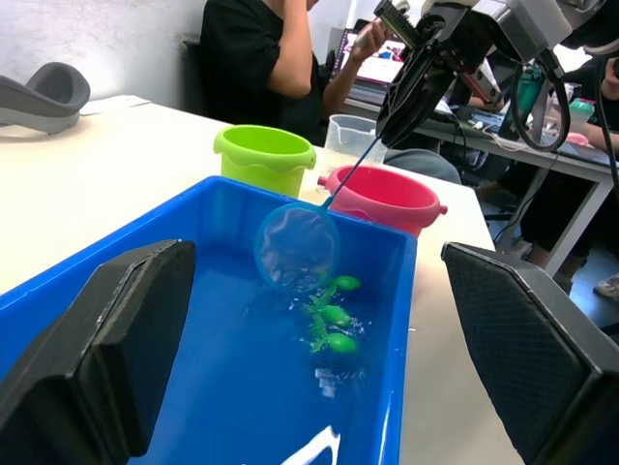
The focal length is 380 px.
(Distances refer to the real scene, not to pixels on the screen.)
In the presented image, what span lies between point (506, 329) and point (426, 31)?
263mm

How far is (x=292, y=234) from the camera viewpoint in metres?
0.28

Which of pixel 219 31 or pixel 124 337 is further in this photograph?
pixel 219 31

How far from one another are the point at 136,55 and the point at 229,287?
2.346 feet

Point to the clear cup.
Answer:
(350,143)

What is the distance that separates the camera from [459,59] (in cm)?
26.4

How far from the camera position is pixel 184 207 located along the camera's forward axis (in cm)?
29.0

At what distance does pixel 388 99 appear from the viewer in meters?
0.30

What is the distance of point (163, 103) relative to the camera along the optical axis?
88.3 centimetres

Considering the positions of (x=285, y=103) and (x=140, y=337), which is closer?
(x=140, y=337)

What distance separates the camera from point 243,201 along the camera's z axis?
1.079 ft

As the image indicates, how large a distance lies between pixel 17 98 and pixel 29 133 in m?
0.08

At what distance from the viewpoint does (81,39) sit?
680 mm

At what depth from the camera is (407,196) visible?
42.5cm

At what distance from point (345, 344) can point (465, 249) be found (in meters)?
0.19

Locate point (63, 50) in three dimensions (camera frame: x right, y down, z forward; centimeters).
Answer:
(-42.6, -31.9, 65.2)

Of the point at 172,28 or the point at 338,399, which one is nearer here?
the point at 338,399

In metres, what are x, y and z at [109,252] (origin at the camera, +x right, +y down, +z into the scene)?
(-0.109, 0.010, 0.208)
